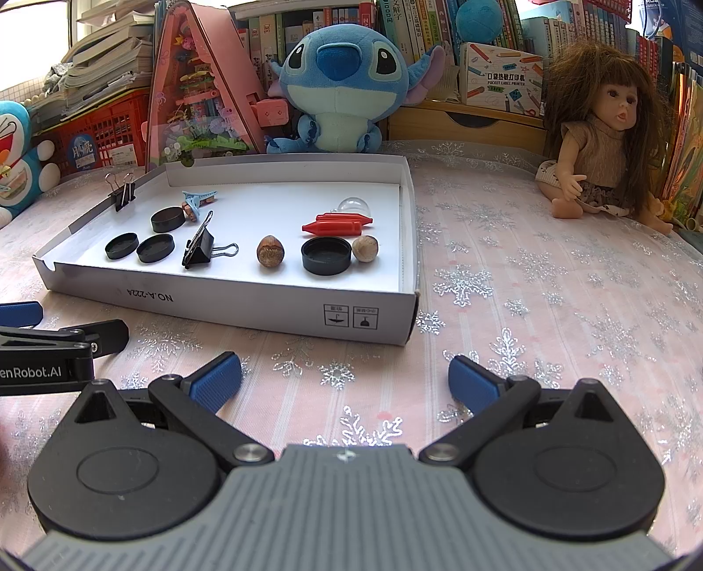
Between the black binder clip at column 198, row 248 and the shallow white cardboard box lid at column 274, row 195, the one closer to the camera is the black binder clip.
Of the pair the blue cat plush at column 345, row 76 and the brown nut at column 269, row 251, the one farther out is the blue cat plush.
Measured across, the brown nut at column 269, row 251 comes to 2 centimeters.
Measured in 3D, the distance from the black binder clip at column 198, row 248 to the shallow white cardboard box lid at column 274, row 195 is 13 centimeters.
